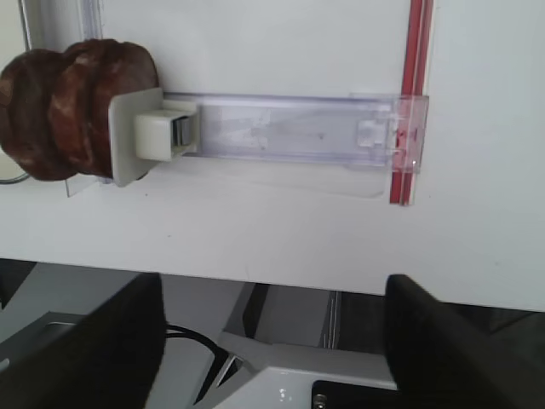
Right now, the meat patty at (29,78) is 137 millimetres from the gripper tips.
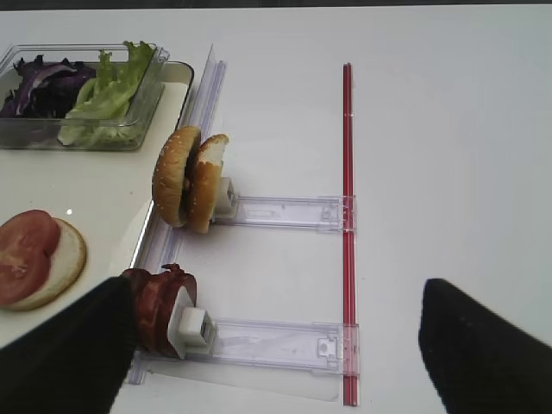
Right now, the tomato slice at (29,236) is 342 millimetres from the gripper tips.
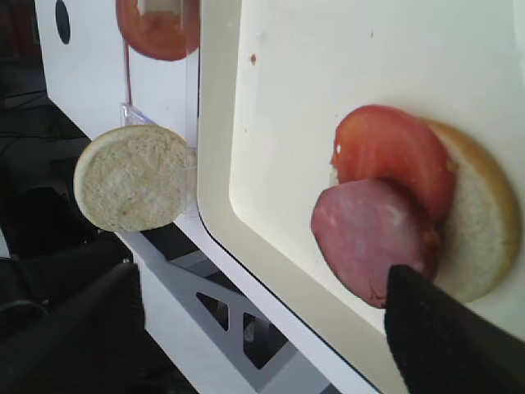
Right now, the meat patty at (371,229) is 65 millimetres from the gripper tips.
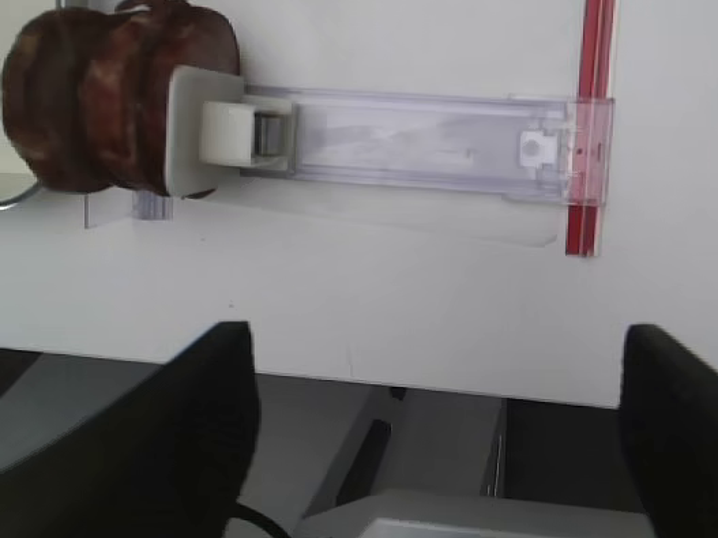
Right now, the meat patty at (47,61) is 150 millimetres from the gripper tips.
